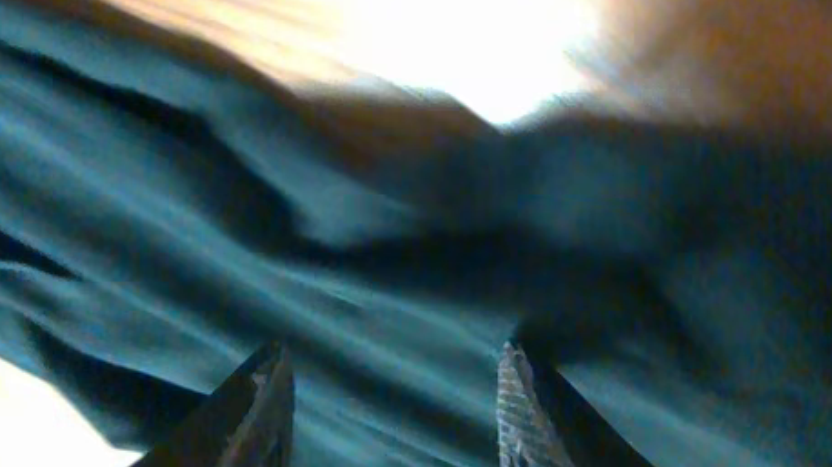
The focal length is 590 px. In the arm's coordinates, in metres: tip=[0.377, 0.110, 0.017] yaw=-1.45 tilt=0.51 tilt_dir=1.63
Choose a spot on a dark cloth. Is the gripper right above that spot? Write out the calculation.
Dark cloth: at (144, 229)
Going straight down, the gripper lands at: (459, 304)
Error right in the picture ≈ -0.093 m
Error up in the picture ≈ -0.009 m (as if seen from straight overhead; perspective puts the point's pixel above the landing spot)
Picture right, in the arm's axes = (cos(yaw), sin(yaw)) = (cos(-1.45), sin(-1.45)) = (0.121, -0.993)
Picture up, in the arm's axes = (-sin(yaw), cos(yaw)) = (0.993, 0.121)
Move = error right × picture right + error up × picture up = -0.093 × (0.121, -0.993) + (-0.009) × (0.993, 0.121) = (-0.020, 0.091) m
Target = tip + move = (0.377, 0.110) + (-0.020, 0.091) = (0.357, 0.201) m
Distance to move = √((-0.020)² + 0.091²) = 0.093 m
Lined up (within 0.02 m)? 0.093 ≥ 0.02, so no
